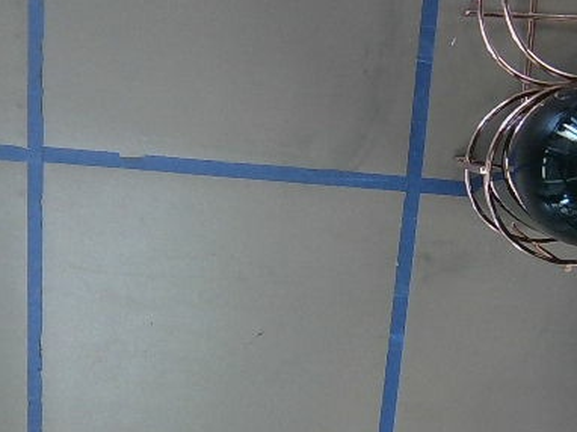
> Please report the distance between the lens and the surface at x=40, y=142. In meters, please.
0.467 meters
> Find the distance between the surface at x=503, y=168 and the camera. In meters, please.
0.313 meters
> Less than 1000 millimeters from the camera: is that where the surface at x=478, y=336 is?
yes
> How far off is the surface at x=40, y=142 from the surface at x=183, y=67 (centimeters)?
10.6 centimeters
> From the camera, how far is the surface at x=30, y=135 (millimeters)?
467 millimeters
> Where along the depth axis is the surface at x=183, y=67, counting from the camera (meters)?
0.450 meters
